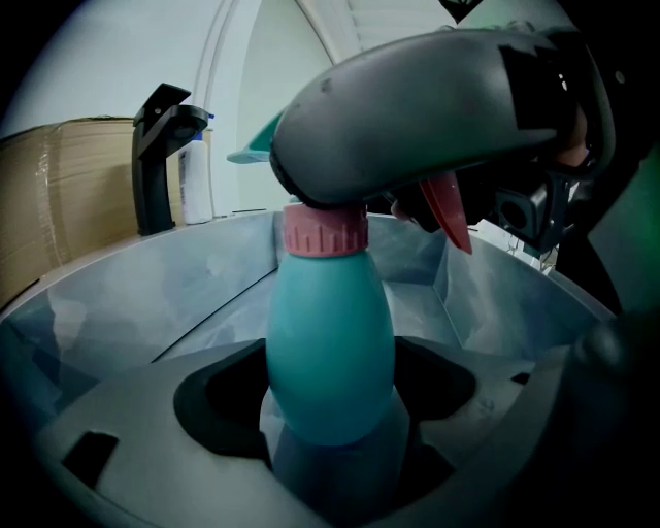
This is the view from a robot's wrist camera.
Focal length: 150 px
Q1. By how much does the camera's distance to the spot at (208,306) exceed its distance to the spray bottle located at (331,340)?
A1. 132 mm behind.

Q2. Please identify which of the spot at (380,234) and the ribbed pink collar located at (324,229) is nearest the camera.
A2. The ribbed pink collar located at (324,229), it seems.

Q3. In three-dimensional space, how far apart are the spray bottle located at (331,340) and the spot at (454,333)?
A3. Looks like 209 mm.

Q4. Can you measure the ribbed pink collar located at (324,229) to the spot at (416,226)?
A4. That's roughly 246 mm.

Q5. From this vantage point, how far off is the spot at (307,279)?
A5. Somewhere near 56 mm.

Q6. Which lies at the greater depth: the spot at (432,316) or the spot at (454,333)?
A6. The spot at (432,316) is further.

Q7. Find the distance between the spot at (416,226) and the camera.
A7. I'd say 244 mm.

